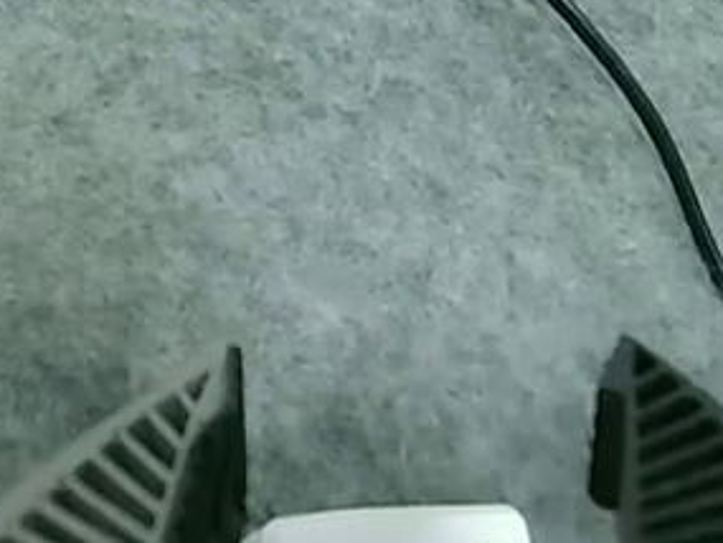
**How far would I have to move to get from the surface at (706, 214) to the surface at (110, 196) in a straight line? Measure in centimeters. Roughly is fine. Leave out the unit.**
16

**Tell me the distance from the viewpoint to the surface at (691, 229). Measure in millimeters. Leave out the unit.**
290

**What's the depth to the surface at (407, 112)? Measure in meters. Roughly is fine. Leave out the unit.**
0.26

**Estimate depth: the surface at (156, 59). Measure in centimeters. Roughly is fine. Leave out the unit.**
23

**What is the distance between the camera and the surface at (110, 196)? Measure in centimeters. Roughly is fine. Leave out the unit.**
21

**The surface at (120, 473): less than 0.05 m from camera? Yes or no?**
no

